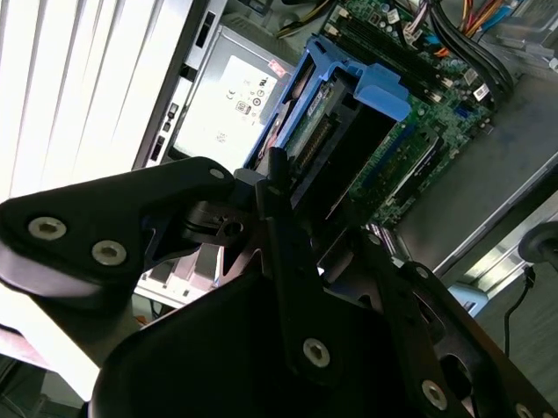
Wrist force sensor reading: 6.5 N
Camera-to-spot at column 349, row 131 range?
=> approximately 4.9 inches
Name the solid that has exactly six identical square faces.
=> A cube
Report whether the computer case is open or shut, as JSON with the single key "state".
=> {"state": "open"}
Judging from the image, how far is the spot at column 206, row 271 from the spot at column 349, row 131?
=> approximately 13.8 inches
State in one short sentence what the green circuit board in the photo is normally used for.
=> It connects a computer's electronic parts so they can work together.
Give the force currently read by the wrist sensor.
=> 6.5 N
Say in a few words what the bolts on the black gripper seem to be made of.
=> Silvery metal
